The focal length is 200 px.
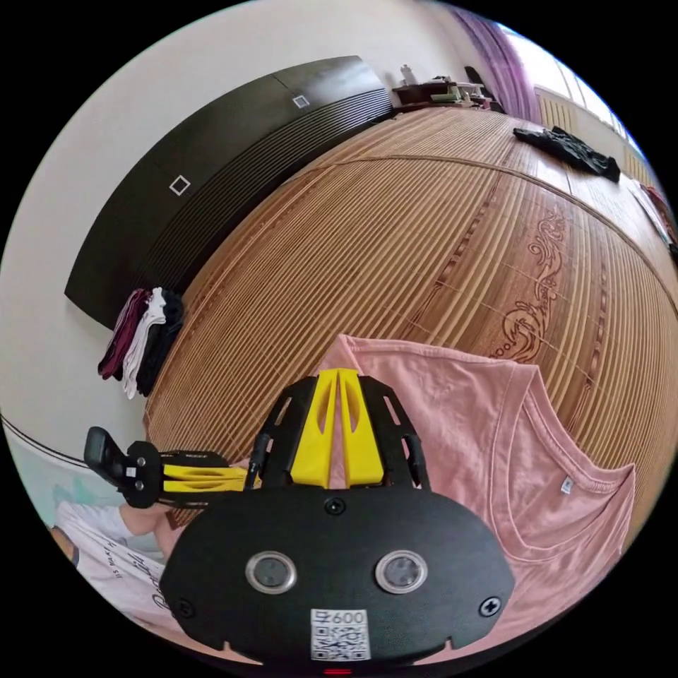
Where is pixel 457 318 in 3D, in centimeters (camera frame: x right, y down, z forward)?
(12.2, -3.0, 18.3)

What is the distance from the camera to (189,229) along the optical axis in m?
0.654

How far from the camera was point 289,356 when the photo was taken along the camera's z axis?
264mm

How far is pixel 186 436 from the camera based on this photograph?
32.2cm

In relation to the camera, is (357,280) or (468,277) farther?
(357,280)

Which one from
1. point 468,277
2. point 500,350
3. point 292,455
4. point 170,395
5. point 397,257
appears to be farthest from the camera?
point 170,395

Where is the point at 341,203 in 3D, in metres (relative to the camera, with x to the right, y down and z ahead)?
(0.005, -0.295, 0.348)

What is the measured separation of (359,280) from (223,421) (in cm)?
30.6

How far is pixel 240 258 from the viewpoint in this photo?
1.508 feet

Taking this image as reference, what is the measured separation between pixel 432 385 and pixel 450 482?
0.090 m

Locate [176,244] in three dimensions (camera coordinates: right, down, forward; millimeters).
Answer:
(-744, -470, 650)

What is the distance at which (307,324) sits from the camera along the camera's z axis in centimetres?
27.2

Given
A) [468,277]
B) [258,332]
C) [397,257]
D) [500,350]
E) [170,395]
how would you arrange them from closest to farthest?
1. [500,350]
2. [468,277]
3. [397,257]
4. [258,332]
5. [170,395]

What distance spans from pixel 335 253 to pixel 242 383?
0.255 meters

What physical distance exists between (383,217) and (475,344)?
248mm

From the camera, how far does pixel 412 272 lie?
225mm

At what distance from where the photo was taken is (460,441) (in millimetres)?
141

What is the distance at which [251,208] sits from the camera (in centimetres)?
76.9

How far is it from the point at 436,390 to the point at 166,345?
740 millimetres

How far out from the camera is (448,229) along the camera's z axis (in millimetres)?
221

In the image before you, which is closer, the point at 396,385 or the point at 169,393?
the point at 396,385

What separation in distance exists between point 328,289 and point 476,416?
238 millimetres

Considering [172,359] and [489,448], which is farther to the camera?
[172,359]
